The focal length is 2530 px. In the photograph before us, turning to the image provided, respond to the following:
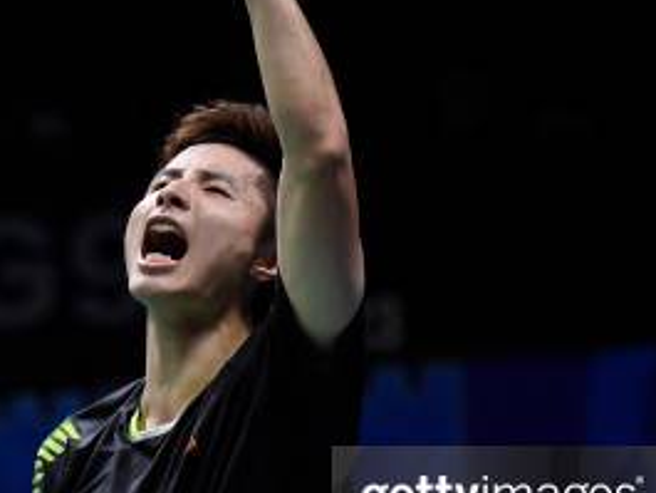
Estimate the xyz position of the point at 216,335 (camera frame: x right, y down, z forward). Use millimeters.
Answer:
(-118, 94, 2668)

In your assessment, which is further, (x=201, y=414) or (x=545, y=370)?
(x=545, y=370)

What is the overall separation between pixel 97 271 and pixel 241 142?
777 cm

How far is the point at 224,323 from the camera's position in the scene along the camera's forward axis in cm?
267

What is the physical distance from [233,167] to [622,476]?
629 cm

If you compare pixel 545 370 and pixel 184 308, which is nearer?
pixel 184 308

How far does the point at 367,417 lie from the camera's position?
9.49 meters

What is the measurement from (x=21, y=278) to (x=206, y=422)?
8.17 metres

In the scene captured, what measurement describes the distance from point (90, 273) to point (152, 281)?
792cm

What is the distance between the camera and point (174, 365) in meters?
2.65

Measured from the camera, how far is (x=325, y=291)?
245 cm

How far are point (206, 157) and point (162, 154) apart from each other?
0.46 ft

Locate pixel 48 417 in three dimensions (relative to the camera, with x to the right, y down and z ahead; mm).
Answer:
(-1096, 669, 9853)

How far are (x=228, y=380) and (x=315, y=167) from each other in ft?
0.87

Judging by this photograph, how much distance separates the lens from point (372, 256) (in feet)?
33.9

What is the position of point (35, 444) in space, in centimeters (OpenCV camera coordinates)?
(-113, 77, 975)

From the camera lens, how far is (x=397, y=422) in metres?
9.36

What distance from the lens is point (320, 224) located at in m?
2.43

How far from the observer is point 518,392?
9231 millimetres

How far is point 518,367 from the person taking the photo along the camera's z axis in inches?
364

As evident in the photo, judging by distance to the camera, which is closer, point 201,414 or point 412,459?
point 201,414
